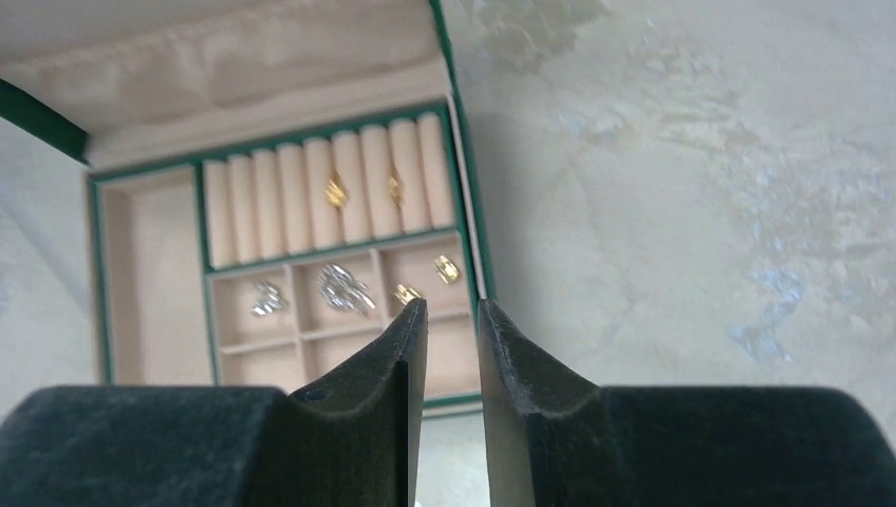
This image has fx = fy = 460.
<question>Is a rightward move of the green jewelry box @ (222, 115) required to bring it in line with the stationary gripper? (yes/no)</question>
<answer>yes</answer>
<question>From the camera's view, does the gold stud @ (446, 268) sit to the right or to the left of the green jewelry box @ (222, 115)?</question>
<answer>right</answer>
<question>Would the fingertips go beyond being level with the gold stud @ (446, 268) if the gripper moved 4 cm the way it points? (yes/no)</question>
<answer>no</answer>
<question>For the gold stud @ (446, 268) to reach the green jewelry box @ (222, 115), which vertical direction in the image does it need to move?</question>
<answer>up</answer>
